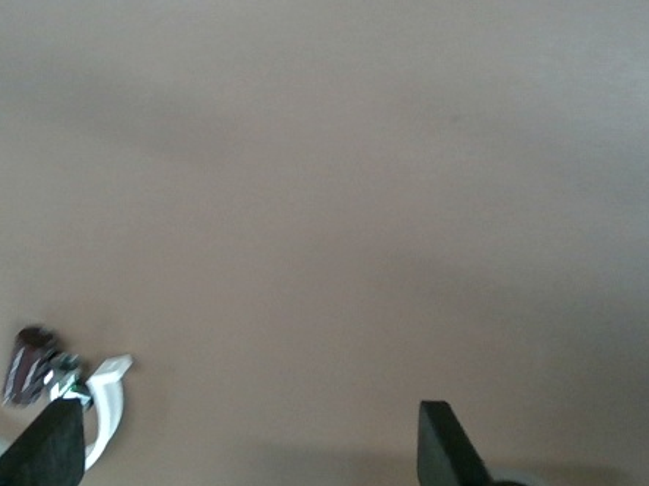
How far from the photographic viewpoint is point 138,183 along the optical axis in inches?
15.53

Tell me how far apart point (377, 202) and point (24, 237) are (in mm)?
266

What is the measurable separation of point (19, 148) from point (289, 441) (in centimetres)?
30.8

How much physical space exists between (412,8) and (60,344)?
14.37 inches

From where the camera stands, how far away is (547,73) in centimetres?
35.3

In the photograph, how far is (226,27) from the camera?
0.352m

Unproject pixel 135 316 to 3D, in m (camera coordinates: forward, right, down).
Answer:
(0.435, -0.147, 0.057)

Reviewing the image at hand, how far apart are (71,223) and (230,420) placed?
203 millimetres

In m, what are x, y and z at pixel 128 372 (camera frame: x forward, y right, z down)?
(0.454, -0.159, 0.105)

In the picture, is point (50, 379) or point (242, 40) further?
point (50, 379)

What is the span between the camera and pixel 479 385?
0.439 m

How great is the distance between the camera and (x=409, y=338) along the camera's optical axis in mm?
427

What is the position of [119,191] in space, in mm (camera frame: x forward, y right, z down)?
(397, -147, -37)

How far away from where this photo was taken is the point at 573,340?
0.420m

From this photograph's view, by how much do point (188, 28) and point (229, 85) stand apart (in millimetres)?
44

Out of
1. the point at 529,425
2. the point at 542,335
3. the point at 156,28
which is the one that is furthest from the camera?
the point at 529,425

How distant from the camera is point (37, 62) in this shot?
0.366 meters

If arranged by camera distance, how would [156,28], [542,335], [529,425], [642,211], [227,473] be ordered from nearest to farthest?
1. [156,28]
2. [642,211]
3. [542,335]
4. [529,425]
5. [227,473]

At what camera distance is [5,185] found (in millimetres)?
401

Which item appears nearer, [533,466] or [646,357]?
[646,357]

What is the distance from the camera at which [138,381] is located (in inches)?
17.97

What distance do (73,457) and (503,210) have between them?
314 mm

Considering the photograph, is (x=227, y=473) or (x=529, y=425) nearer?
(x=529, y=425)
